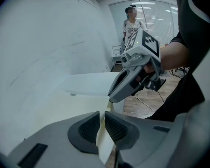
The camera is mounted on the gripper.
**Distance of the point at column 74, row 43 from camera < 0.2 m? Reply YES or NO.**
NO

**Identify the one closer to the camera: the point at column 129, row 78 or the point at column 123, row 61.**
Between the point at column 129, row 78 and the point at column 123, row 61, the one closer to the camera is the point at column 129, row 78.

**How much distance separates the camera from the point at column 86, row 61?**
The distance from the camera to the point at column 86, row 61 is 0.808 m.

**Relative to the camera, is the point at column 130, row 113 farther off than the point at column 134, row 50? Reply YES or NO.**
YES

